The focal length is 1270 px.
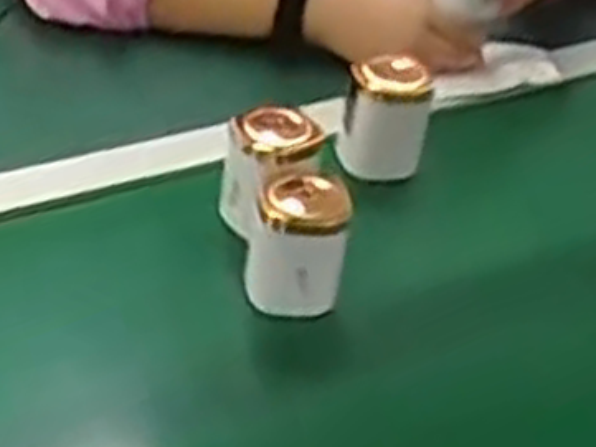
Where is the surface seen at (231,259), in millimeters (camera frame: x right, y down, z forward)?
(-42, 23, 811)

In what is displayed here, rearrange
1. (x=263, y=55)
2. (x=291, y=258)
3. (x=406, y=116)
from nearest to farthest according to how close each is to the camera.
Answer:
(x=291, y=258) → (x=406, y=116) → (x=263, y=55)

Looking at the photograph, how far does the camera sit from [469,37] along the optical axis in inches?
41.14

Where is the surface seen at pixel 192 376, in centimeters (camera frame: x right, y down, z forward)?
(-6.6, 9.6, 78.7)

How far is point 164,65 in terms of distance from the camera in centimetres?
101.5

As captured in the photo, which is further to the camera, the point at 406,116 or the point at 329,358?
the point at 406,116

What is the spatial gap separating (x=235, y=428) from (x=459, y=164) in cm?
52.8

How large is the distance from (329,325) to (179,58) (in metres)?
0.32

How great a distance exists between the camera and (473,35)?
3.423 ft

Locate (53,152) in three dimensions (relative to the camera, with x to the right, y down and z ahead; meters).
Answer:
(-0.179, -0.052, 0.925)

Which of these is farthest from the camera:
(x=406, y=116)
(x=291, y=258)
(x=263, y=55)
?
(x=263, y=55)

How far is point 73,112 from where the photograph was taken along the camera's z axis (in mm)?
961

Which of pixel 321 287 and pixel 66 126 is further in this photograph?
pixel 66 126

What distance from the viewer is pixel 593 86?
1233 mm

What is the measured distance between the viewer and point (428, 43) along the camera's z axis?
41.25 inches

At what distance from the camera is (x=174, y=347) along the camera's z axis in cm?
79.0

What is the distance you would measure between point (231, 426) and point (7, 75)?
0.38 meters

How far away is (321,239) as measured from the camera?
76.6 cm

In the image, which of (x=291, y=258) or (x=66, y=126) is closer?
(x=291, y=258)

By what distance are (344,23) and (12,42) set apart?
0.879ft

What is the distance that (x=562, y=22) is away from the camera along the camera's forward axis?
1237mm

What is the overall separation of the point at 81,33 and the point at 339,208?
14.31 inches

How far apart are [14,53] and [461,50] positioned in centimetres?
36.0
